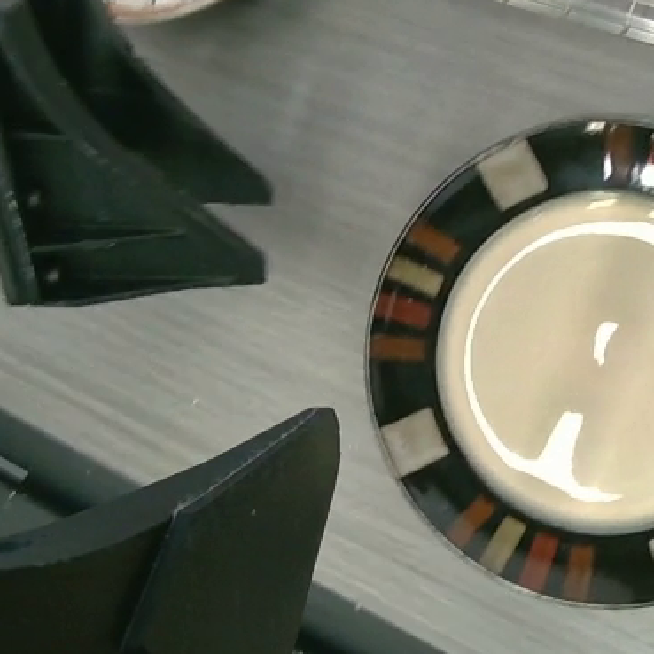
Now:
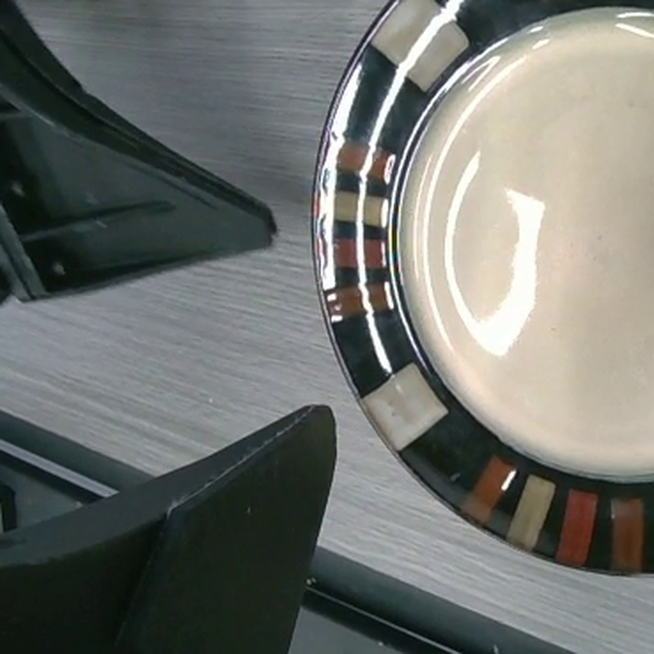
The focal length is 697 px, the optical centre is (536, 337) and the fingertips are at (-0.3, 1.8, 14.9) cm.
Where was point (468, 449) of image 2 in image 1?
[460, 485]
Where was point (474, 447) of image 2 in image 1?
[465, 485]
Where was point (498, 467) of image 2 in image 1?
[481, 504]
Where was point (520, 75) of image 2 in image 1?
[571, 221]
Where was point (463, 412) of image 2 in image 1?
[460, 456]
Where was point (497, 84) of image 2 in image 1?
[555, 221]
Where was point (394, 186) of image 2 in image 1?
[453, 270]
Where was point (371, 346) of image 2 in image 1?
[398, 386]
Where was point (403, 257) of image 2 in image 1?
[442, 324]
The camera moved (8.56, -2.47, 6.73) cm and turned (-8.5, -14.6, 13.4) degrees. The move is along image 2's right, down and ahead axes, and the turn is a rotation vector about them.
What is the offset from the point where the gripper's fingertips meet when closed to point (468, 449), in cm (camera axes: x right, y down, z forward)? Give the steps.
Match in image 1: (460, 485)
Lens distortion: small
With the camera's turn undone = (460, 485) rotated by (8.5, 14.6, -13.4) degrees = (661, 373)
Disparity in x = 661 − 468 = 193 px
Pixels from centre = 661 − 536 = 125 px
Depth = (focal length × move right − pixels from centre × move ahead) ÷ disparity = (697 × 8.56 − 125 × 6.73) ÷ 193 = (5966.32 − 841.25) ÷ 193 = 5125.07 ÷ 193 = 26.6 cm
Right of the camera = (x − centre x) × depth ÷ focal length = (468 − 536) × 26.6 ÷ 697 = -2.6 cm
Down from the camera = (y − centre y) × depth ÷ focal length = (449 − 337) × 26.6 ÷ 697 = 4.3 cm
From the fingertips = (right, down, depth) − fingertips = (-2.6, 4.3, 26.6) − (-0.3, 1.8, 14.9) = (-2.3, 2.5, 11.7) cm
Would closing now pinch that exact spot? no
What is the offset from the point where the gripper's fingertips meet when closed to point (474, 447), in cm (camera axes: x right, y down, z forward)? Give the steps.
Match in image 1: (465, 485)
Lens distortion: small
With the camera's turn undone = (465, 485) rotated by (8.5, 14.6, -13.4) degrees = (666, 372)
Disparity in x = 666 − 474 = 192 px
Pixels from centre = 666 − 536 = 130 px
Depth = (focal length × move right − pixels from centre × move ahead) ÷ disparity = (697 × 8.56 − 130 × 6.73) ÷ 192 = (5966.32 − 874.9) ÷ 192 = 5091.42 ÷ 192 = 26.5 cm
Right of the camera = (x − centre x) × depth ÷ focal length = (474 − 536) × 26.5 ÷ 697 = -2.4 cm
Down from the camera = (y − centre y) × depth ÷ focal length = (447 − 337) × 26.5 ÷ 697 = 4.2 cm
From the fingertips = (right, down, depth) − fingertips = (-2.4, 4.2, 26.5) − (-0.3, 1.8, 14.9) = (-2.1, 2.4, 11.6) cm
Would closing now pinch that exact spot? no
